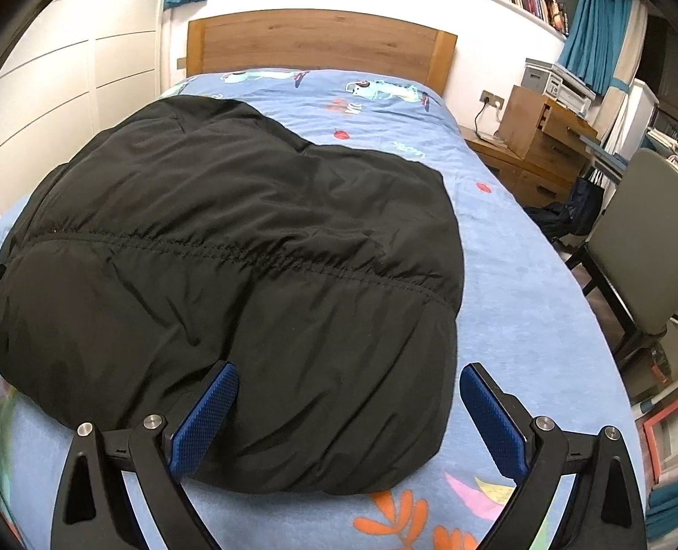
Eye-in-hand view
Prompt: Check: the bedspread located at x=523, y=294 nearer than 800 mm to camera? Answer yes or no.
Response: Yes.

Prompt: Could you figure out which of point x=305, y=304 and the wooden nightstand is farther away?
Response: The wooden nightstand.

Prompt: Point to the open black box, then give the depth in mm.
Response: Not in frame.

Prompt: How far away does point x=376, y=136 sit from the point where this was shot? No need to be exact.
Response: 660 mm.

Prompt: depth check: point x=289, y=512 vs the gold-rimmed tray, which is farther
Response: Not in frame.

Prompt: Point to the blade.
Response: Blade not visible.

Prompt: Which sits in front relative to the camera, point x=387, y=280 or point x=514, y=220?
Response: Point x=387, y=280.

